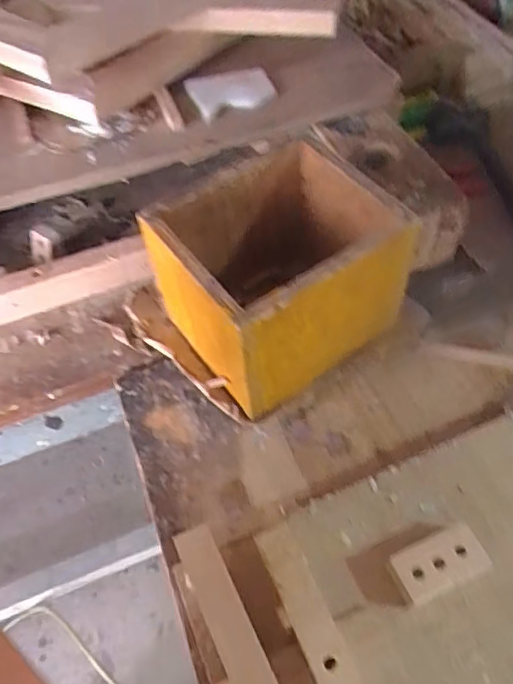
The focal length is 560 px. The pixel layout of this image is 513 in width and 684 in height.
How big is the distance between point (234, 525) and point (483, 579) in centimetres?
22.8

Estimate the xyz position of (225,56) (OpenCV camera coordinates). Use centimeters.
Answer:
(-4.4, -41.0, 80.6)

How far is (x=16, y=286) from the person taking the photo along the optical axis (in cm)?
69.7

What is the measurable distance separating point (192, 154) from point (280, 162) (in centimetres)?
18.1

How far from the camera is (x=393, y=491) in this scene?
0.524 m

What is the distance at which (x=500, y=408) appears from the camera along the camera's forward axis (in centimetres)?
60.5

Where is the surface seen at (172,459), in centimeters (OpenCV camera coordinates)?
(-8.8, 12.4, 58.9)

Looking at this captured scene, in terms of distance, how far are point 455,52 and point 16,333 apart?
2.701ft

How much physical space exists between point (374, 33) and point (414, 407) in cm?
80.1

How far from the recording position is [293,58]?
2.626ft

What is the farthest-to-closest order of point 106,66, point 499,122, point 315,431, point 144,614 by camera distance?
point 144,614, point 499,122, point 106,66, point 315,431

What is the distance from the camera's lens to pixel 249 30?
81.8 cm

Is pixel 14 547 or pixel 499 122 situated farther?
pixel 14 547

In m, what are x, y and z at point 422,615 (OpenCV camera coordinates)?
(0.136, 0.225, 0.460)

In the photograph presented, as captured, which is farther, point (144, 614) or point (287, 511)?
point (144, 614)

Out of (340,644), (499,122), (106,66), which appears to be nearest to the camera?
(340,644)

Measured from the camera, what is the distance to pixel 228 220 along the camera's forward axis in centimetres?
61.1

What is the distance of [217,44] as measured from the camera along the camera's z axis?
0.820 m

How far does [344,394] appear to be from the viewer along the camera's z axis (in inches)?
24.46

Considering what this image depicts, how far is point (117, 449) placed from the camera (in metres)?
1.469

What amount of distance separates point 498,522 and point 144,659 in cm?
97.7

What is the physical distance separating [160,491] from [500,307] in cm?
46.0

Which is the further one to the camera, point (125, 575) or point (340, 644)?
point (125, 575)
